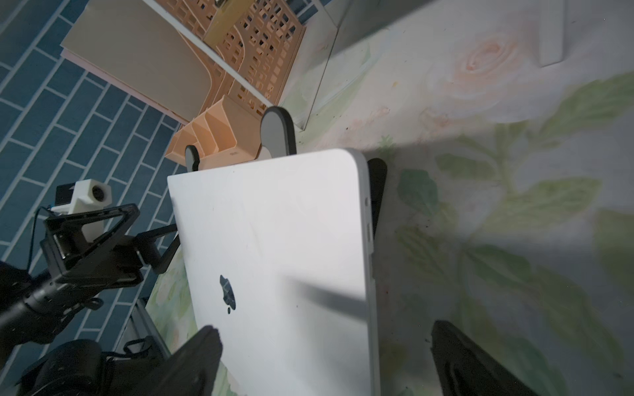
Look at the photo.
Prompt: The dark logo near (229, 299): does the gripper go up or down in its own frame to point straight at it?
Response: down

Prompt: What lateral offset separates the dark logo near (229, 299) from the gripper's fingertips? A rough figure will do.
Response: left 8 cm

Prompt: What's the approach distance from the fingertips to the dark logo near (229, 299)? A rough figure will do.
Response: 8 cm

